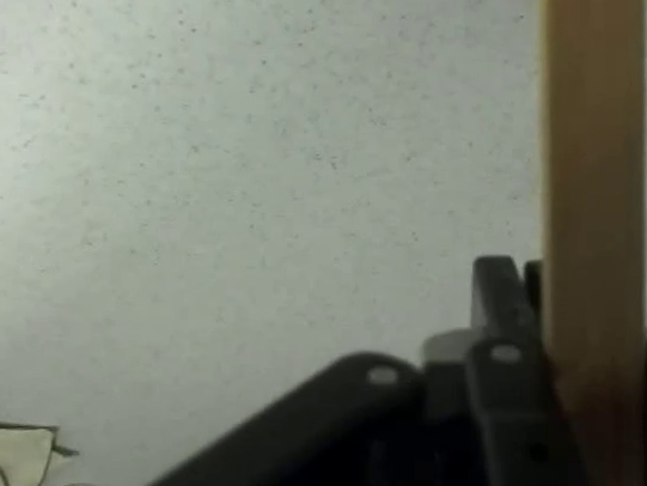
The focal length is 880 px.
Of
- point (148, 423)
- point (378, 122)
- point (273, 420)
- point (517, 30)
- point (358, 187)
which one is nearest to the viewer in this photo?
point (273, 420)

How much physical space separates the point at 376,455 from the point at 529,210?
1.026ft

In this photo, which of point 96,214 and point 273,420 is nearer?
point 273,420

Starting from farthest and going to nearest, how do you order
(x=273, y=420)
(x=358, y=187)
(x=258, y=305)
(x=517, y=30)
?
1. (x=258, y=305)
2. (x=358, y=187)
3. (x=517, y=30)
4. (x=273, y=420)

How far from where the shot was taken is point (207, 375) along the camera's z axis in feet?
1.699

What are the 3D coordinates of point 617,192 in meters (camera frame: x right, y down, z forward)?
(0.040, -0.007, 0.117)

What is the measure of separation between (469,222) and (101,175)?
0.560ft

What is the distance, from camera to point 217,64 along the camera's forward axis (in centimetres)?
33.9

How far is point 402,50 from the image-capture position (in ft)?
1.104

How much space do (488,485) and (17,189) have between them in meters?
0.337

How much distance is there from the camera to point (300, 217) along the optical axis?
411 mm

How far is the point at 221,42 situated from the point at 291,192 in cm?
8.8

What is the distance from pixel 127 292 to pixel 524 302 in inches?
13.24

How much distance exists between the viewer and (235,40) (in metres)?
0.330

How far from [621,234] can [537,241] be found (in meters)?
0.317

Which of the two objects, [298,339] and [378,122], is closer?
[378,122]

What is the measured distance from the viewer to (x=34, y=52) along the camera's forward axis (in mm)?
332

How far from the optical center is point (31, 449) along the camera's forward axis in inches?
22.53

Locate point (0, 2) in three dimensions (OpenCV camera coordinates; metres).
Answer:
(-0.115, -0.086, 0.315)

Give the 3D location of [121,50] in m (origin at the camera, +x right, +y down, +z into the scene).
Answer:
(-0.076, -0.073, 0.333)

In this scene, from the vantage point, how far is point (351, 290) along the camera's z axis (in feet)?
1.502

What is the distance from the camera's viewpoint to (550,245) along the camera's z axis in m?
0.121
